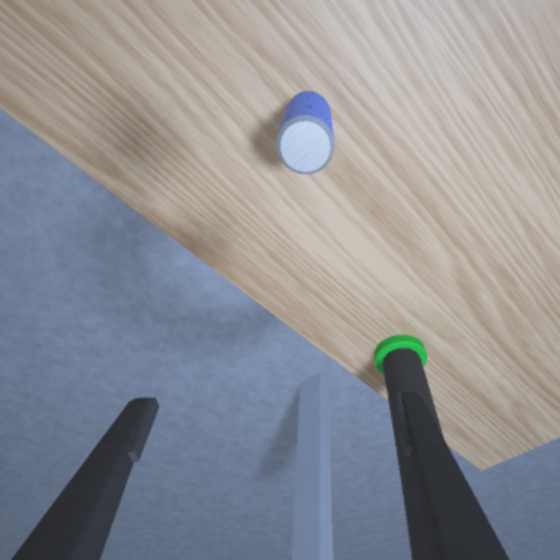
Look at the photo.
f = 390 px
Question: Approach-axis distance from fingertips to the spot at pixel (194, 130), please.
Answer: ~41.5 cm

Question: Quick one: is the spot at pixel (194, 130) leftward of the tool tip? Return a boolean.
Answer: True

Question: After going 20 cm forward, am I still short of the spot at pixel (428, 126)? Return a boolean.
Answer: True

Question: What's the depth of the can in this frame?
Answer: ~34.7 cm

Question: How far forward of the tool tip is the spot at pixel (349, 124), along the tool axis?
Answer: ~41.3 cm

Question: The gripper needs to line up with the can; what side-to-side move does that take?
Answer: Right: 0.6 cm

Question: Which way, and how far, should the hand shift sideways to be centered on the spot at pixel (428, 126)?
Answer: Right: 14.9 cm

